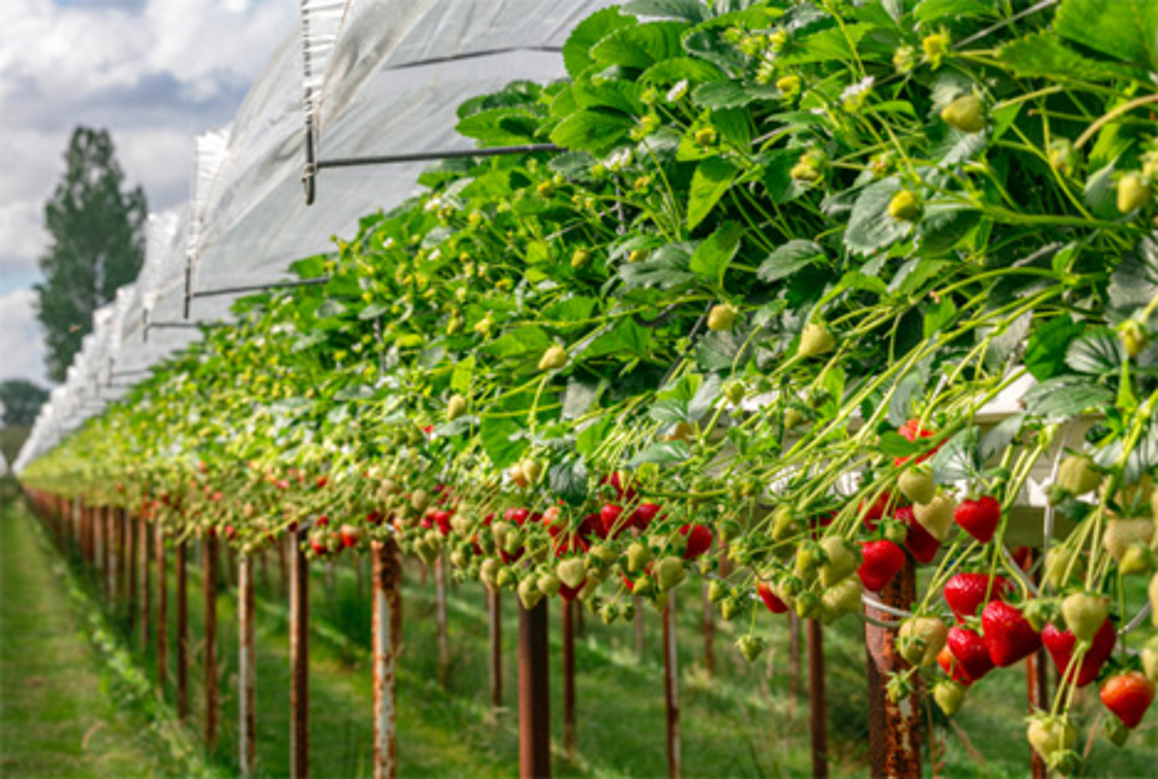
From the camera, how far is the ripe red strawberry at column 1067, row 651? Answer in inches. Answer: 38.5 inches or so.
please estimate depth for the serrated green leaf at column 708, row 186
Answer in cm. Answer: It's about 112.4 centimeters away.
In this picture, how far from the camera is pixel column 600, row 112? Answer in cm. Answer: Somewhere near 117.0 centimeters.
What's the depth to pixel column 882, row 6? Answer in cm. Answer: I'd estimate 104.4 centimeters.
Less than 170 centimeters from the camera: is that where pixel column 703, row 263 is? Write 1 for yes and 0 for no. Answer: 1
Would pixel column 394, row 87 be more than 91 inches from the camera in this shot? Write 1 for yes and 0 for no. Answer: 0
